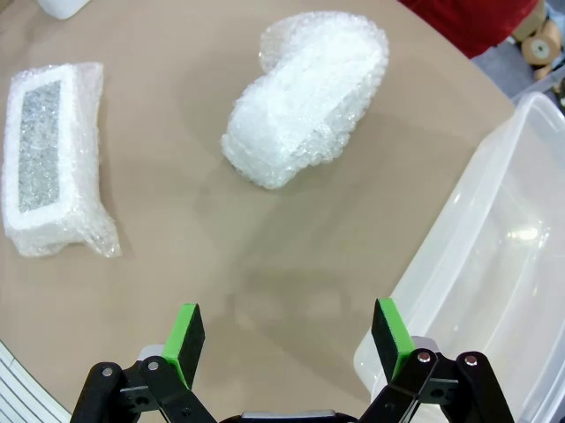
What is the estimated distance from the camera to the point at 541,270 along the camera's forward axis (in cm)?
30.1

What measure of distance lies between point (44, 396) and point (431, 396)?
0.322 meters

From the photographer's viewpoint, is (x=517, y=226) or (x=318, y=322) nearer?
(x=318, y=322)

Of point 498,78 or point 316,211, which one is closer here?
point 316,211

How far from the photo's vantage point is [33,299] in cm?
22.5

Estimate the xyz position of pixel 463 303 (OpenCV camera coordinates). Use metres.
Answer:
(0.183, 0.088, 0.283)

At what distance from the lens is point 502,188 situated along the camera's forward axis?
1.025 feet

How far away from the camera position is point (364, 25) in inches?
8.29

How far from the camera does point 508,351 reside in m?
0.275

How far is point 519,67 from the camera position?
1.399m

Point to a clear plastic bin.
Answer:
(494,282)

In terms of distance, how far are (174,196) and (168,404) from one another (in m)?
0.204

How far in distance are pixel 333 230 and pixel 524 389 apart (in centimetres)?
26.3

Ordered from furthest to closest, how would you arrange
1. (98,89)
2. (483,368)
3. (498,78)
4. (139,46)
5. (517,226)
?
(498,78)
(517,226)
(139,46)
(98,89)
(483,368)

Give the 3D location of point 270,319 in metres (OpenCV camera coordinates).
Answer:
(-0.010, 0.085, 0.257)

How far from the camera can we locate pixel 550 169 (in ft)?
0.868

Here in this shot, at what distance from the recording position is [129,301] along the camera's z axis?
24.1cm

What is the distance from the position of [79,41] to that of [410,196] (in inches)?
15.22
